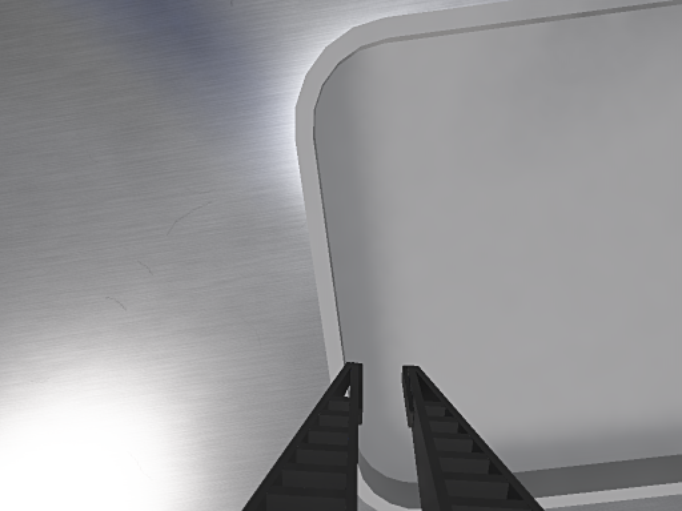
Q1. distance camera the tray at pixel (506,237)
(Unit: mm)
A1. 196 millimetres

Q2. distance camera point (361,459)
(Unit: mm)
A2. 220 millimetres

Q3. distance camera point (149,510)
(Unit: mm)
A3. 235 millimetres

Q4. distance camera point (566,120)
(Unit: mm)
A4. 184 millimetres

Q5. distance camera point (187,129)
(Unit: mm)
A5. 186 millimetres

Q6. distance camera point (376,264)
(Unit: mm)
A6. 199 millimetres

